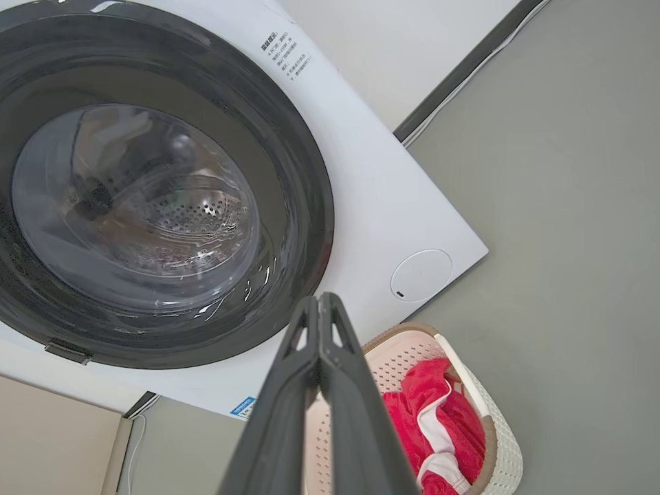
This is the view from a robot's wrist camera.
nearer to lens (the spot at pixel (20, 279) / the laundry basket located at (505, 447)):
The laundry basket located at (505, 447).
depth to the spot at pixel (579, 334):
44 cm.
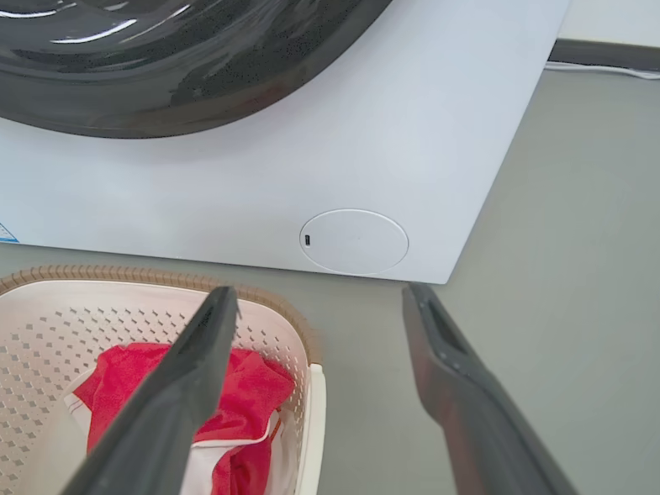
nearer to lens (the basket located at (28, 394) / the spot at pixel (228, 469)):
The spot at pixel (228, 469).
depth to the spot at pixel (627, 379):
41 cm.
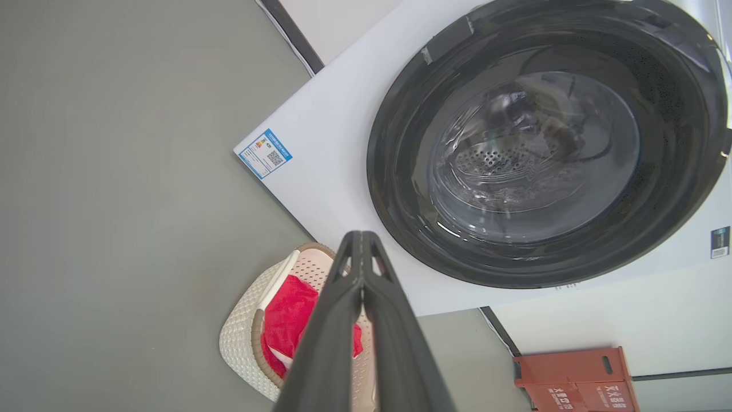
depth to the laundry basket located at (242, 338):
38 cm.
